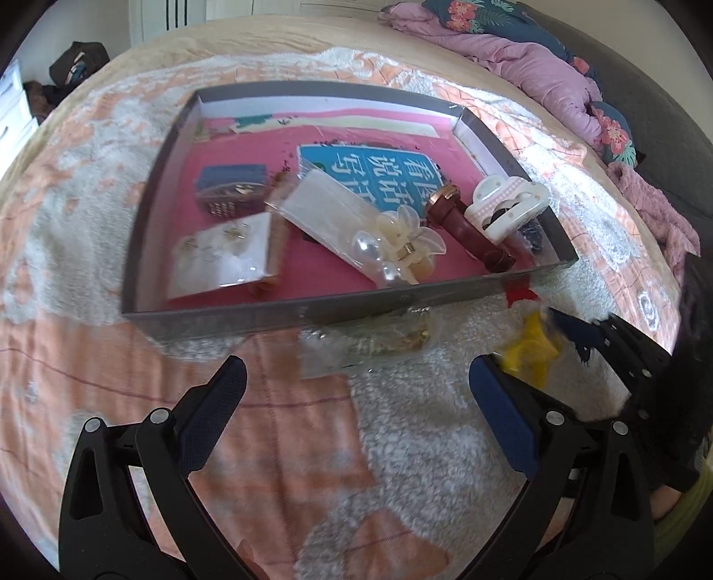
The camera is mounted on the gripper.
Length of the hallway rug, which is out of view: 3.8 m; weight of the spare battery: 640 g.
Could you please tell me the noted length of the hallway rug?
The hallway rug is noted as 3.8 m long.
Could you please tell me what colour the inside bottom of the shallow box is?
Pink
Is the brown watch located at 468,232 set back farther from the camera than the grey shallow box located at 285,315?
yes
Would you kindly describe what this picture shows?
A shallow box of small items, some in clear plastic packets, sits on a patterned blanket on a bed, with a black gripper in the foreground and another gripper at the right.
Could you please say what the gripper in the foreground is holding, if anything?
Nothing between its jaws
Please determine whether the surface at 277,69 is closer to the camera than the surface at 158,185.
no
